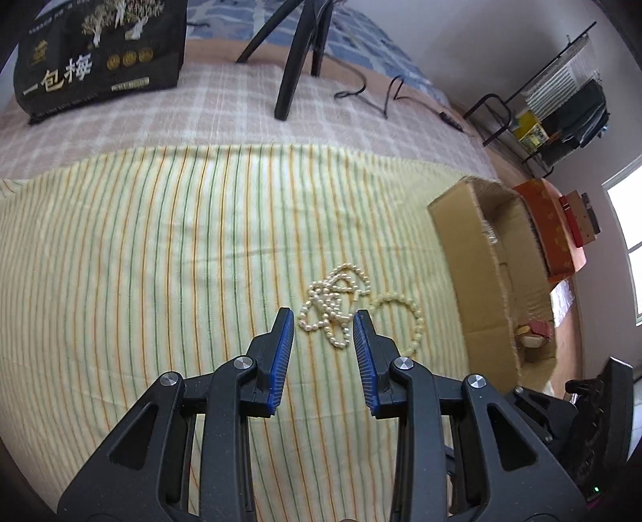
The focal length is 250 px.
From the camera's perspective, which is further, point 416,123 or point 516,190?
point 516,190

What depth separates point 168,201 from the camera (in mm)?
153

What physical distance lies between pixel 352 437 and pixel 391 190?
0.756 ft

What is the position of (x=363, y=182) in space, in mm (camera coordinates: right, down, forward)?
(41, -69, 232)

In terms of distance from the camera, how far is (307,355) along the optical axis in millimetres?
155

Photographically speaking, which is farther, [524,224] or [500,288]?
[524,224]

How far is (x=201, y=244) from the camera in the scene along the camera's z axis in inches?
6.07

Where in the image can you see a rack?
(551, 106)

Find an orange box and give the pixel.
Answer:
[550, 233]

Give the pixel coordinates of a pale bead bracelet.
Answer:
[409,317]

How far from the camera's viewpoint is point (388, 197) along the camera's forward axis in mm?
240

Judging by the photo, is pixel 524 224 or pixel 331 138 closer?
pixel 331 138

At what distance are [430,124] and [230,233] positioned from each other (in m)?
0.401

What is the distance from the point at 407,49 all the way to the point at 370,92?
144.6cm

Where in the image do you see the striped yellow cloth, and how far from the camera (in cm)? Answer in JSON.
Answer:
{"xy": [141, 261], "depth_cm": 13.2}

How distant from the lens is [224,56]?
0.800ft

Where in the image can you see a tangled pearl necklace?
[333, 307]

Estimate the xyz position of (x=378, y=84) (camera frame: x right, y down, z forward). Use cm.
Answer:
(10.2, -30.2, 35.9)

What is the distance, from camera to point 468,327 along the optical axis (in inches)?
8.32

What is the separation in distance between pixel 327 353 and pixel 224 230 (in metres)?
0.111

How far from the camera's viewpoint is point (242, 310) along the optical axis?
15.0 centimetres

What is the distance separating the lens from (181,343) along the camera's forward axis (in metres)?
0.127

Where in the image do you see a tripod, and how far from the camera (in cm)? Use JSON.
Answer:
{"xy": [297, 60], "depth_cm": 19.9}
